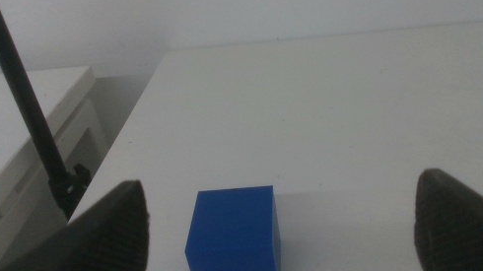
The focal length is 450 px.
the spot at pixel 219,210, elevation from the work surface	51 millimetres
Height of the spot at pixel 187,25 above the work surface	42 millimetres
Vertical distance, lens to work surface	247 millimetres
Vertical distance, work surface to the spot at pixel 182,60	0 millimetres
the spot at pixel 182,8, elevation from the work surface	68 millimetres
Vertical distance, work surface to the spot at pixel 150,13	66 millimetres
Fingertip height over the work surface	162 millimetres
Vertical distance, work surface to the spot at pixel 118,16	67 millimetres
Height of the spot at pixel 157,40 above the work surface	24 millimetres
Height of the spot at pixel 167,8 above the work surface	70 millimetres
